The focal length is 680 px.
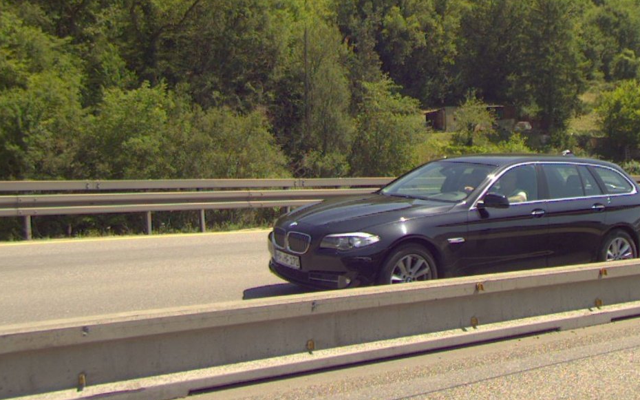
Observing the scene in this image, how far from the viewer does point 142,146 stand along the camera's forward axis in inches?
1776

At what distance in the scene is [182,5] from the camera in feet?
188

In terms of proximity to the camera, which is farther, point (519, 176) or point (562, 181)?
point (519, 176)

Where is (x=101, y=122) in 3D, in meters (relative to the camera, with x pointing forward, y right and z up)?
(47.92, -15.46, 5.28)

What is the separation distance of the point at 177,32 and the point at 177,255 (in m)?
60.5

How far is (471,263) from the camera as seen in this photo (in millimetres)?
6570

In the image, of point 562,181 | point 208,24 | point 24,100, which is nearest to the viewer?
point 562,181

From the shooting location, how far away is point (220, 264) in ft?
28.2

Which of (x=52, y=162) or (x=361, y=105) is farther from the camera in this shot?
(x=361, y=105)

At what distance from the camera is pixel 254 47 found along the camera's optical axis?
57340 millimetres

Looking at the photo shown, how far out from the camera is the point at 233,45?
57.8 meters

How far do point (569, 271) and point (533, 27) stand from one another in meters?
78.3

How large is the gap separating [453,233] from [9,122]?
135ft

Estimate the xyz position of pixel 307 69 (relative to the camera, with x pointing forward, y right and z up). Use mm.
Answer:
(58972, -1057, 11093)

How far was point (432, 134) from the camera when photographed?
249 feet

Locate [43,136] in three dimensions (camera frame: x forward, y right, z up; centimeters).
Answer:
(4342, -1773, 394)

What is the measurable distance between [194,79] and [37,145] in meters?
26.1

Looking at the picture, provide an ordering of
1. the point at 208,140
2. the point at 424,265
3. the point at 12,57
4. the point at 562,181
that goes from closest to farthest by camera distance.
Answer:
the point at 424,265 < the point at 562,181 < the point at 208,140 < the point at 12,57

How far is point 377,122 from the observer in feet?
179

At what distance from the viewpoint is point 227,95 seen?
57482 mm

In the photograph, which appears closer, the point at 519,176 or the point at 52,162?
the point at 519,176

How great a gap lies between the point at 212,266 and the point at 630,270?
4.75 m

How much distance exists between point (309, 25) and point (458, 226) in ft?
186
